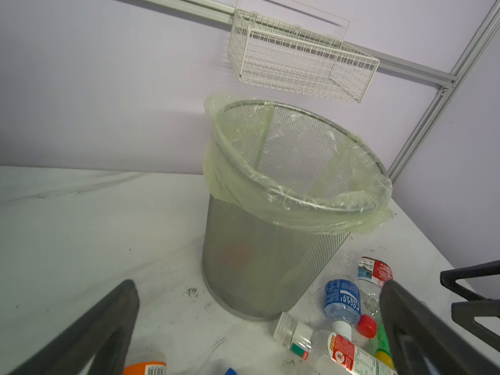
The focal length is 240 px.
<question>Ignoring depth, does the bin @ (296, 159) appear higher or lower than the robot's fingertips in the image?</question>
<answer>Higher</answer>
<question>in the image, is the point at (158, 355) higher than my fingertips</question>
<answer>No</answer>
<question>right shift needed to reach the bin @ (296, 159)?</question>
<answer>Yes</answer>
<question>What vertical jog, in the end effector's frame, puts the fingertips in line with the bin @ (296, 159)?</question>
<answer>Down 5.5 inches</answer>
